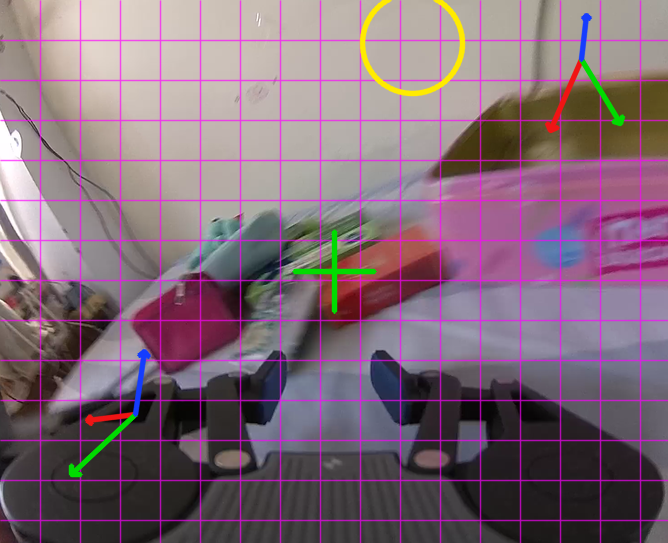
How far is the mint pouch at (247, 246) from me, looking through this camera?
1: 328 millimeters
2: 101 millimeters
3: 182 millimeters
1
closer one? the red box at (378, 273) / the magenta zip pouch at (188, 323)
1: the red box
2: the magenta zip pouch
1
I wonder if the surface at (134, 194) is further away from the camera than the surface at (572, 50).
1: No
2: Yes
2
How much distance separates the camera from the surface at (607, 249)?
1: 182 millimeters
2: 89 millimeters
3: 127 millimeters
3
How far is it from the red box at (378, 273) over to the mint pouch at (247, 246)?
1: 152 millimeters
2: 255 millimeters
1
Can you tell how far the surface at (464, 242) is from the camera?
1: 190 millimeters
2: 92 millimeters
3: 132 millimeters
1
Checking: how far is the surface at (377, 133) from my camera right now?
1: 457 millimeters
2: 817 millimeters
1
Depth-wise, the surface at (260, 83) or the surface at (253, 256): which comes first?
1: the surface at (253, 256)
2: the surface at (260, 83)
1
